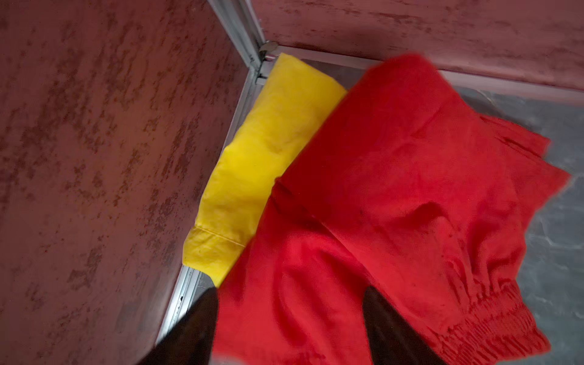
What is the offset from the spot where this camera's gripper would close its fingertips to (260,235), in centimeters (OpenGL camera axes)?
(-2.5, 0.8, -8.2)

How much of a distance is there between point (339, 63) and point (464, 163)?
8.26 inches

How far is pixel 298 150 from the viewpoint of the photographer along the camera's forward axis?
9.64 inches

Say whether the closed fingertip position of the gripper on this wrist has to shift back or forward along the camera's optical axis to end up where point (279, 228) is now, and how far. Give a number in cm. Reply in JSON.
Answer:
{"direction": "forward", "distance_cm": 8.0}

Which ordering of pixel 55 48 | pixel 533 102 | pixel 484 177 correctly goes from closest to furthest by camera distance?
pixel 55 48
pixel 484 177
pixel 533 102

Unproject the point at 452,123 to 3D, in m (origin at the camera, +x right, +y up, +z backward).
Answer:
(0.143, 0.048, -0.181)

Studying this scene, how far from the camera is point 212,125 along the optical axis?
13.31 inches

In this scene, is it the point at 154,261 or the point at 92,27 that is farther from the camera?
the point at 154,261

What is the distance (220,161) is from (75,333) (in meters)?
0.234

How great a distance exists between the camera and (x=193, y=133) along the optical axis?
30.5 cm

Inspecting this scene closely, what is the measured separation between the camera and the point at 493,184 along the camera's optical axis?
0.190 metres

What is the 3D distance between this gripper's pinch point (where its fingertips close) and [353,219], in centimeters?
9.4

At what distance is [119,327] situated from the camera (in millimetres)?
273

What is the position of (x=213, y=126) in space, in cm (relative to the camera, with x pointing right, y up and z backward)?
(-12.6, 8.5, -34.1)

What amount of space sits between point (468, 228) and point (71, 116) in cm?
36.1

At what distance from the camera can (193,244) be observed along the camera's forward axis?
0.248 m

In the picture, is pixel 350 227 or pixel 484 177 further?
pixel 484 177

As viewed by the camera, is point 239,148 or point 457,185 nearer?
point 457,185

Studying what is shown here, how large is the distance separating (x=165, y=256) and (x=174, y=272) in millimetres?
48

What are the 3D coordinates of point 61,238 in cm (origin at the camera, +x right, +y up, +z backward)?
(-20.9, -4.9, -18.7)

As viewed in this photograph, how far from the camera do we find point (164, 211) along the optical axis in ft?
0.961

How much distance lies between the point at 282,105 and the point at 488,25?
0.758 ft

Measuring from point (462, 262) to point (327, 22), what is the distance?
305 millimetres

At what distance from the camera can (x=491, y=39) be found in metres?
0.228

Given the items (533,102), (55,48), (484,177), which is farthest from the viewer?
(533,102)

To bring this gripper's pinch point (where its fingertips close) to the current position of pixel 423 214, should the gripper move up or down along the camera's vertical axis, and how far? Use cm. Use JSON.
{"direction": "up", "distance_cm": 2.4}

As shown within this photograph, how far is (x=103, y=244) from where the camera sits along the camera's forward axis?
224mm
